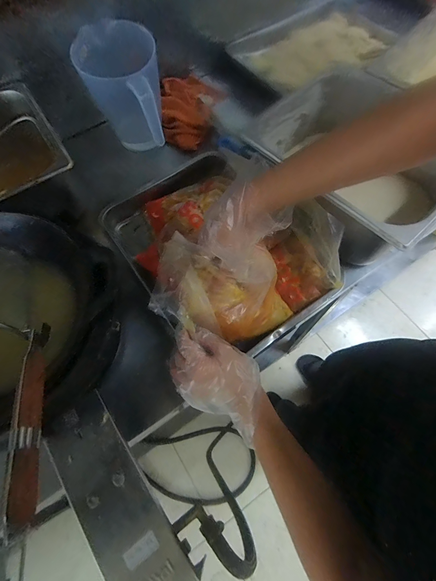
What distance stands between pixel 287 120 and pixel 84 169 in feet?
1.46

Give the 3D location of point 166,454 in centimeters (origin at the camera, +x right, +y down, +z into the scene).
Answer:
(-20.5, 65.6, 111.2)

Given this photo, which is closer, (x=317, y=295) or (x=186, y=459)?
(x=317, y=295)

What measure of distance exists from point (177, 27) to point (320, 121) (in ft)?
1.38

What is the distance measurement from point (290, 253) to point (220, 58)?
0.58m

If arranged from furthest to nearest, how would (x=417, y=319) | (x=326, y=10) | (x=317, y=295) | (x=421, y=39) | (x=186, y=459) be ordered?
(x=417, y=319), (x=186, y=459), (x=326, y=10), (x=421, y=39), (x=317, y=295)

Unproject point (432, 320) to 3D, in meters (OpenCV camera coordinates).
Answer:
(0.948, 0.134, 1.225)

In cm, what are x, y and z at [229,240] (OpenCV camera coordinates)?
(1.4, -6.0, 33.8)

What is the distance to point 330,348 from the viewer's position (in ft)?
4.03

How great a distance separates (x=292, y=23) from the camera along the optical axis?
27.73 inches

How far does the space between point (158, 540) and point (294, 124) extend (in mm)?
676

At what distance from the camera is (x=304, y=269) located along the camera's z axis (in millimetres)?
465

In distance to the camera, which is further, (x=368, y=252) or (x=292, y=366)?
(x=292, y=366)

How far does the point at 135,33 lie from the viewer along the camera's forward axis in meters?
0.52

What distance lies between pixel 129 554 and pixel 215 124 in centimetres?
75.9

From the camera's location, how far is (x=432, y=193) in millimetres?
519

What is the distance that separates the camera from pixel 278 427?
34.9 centimetres

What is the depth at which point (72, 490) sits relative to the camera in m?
0.34

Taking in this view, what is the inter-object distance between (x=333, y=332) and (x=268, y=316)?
0.95 m

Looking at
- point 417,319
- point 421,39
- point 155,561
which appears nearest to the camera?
point 155,561

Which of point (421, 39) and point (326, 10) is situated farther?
point (326, 10)

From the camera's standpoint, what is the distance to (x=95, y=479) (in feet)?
1.10

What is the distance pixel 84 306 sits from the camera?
43.3 cm
